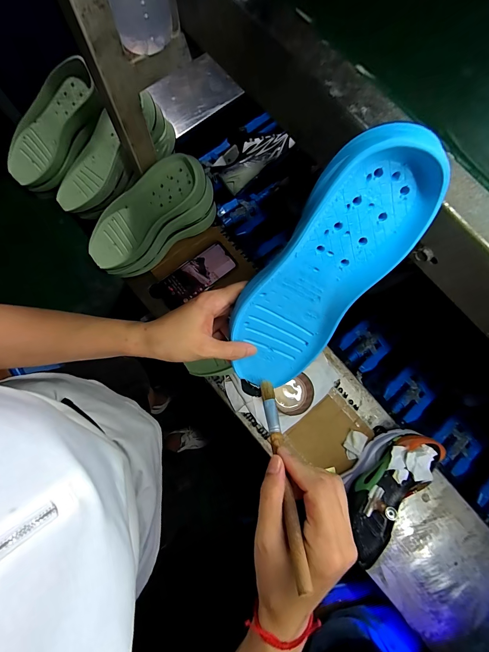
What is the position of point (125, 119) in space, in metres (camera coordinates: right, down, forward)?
(-0.166, -0.288, 0.405)

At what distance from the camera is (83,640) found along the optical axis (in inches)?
6.38

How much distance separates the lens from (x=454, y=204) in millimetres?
250

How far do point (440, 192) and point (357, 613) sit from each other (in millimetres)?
932

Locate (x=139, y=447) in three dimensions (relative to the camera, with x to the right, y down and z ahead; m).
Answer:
(-0.133, 0.153, 0.365)

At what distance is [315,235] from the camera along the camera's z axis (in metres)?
0.228

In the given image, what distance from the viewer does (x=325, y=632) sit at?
0.688 meters

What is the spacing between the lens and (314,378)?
0.591 metres

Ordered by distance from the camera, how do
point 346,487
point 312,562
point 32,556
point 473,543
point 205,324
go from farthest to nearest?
point 473,543 → point 346,487 → point 205,324 → point 312,562 → point 32,556

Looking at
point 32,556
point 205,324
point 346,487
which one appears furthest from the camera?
point 346,487

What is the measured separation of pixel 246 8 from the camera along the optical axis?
27.6 centimetres

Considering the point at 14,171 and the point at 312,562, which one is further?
the point at 14,171

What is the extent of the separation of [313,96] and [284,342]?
0.243 metres

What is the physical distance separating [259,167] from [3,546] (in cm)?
72.8

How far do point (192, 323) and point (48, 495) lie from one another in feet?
0.535

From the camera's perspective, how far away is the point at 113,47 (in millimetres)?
328

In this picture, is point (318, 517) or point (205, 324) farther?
point (205, 324)

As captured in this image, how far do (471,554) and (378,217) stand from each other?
699mm

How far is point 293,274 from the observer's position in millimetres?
253

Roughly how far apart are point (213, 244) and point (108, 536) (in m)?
0.527

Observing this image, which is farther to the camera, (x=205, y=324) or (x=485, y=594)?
(x=485, y=594)

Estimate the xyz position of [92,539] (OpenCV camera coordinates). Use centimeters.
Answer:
(-10.0, 13.9, 18.9)

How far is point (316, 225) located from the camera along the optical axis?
22.3 cm
